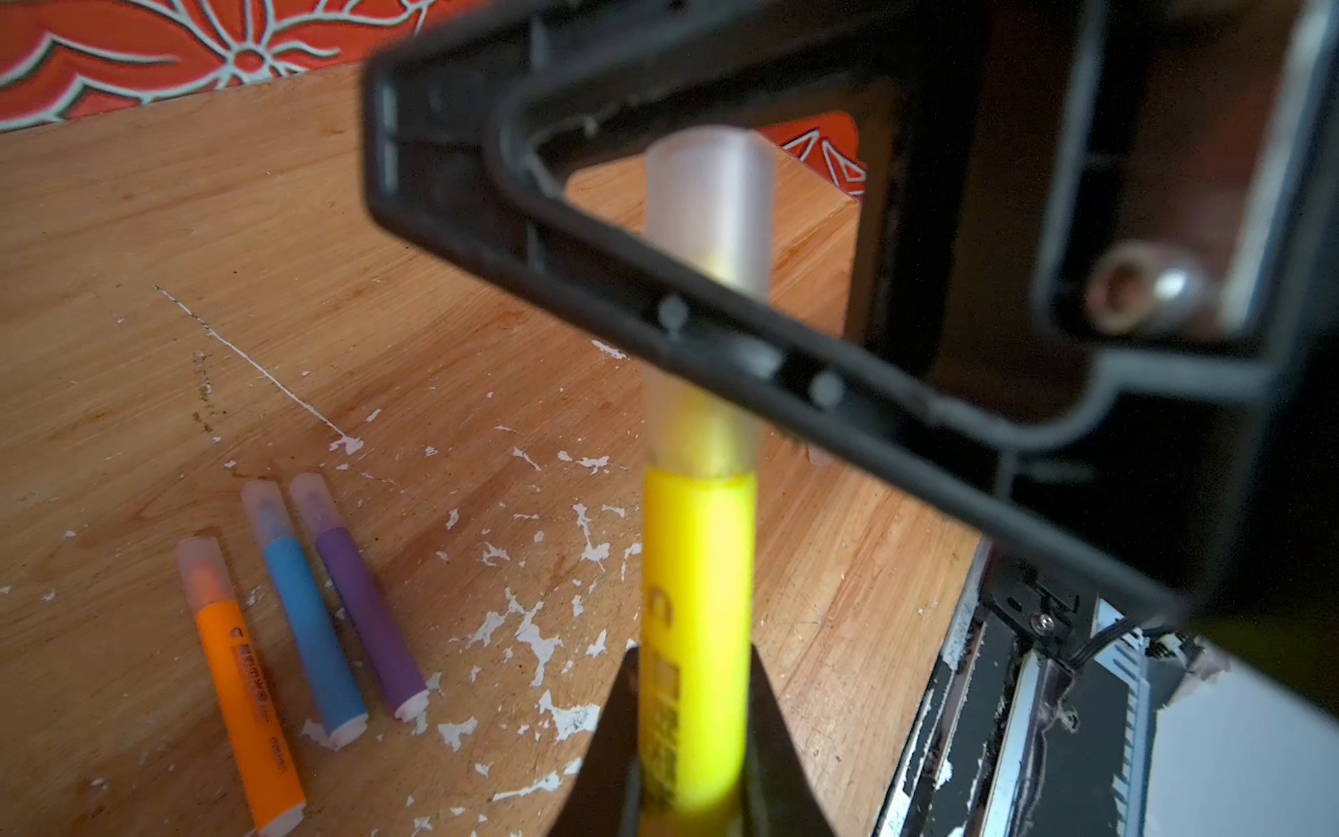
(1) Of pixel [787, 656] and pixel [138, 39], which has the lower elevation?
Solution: It's pixel [787, 656].
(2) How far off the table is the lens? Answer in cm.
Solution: The camera is at 28.4 cm.
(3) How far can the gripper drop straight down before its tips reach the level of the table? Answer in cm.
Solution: The drop is 18.0 cm.
